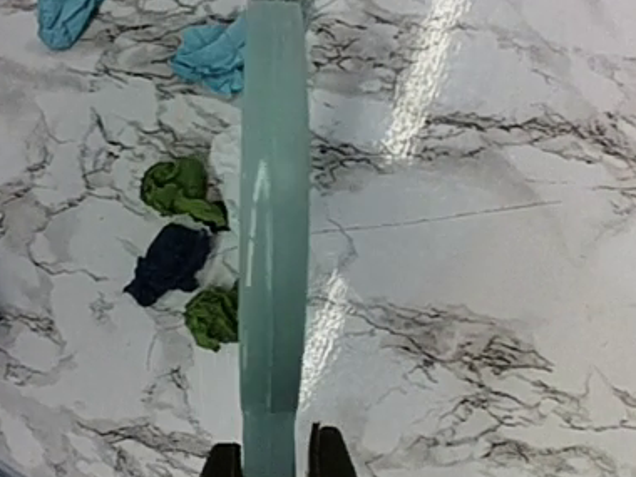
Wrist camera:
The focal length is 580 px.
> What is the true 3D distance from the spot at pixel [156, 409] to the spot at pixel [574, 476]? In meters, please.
0.243
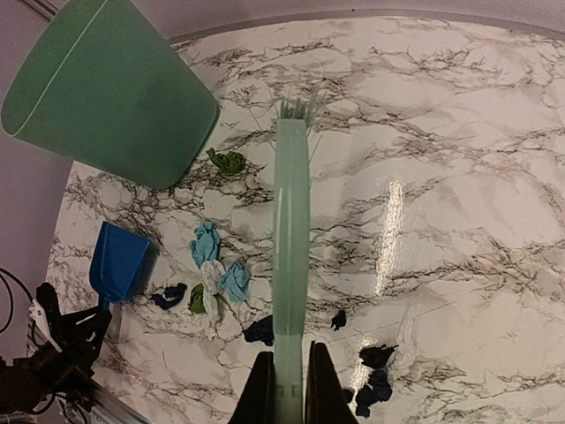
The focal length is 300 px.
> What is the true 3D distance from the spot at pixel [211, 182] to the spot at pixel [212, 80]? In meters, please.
0.194
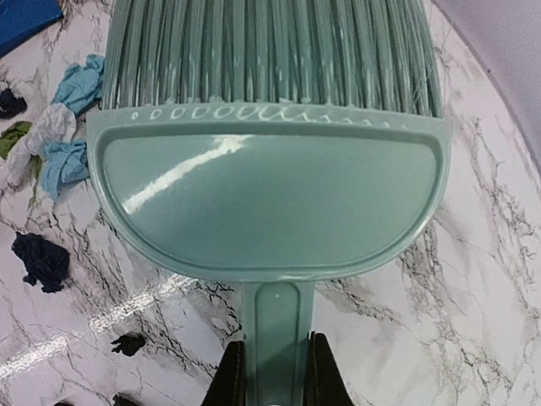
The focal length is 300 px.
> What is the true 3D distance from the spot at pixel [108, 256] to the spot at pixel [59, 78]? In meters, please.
0.165
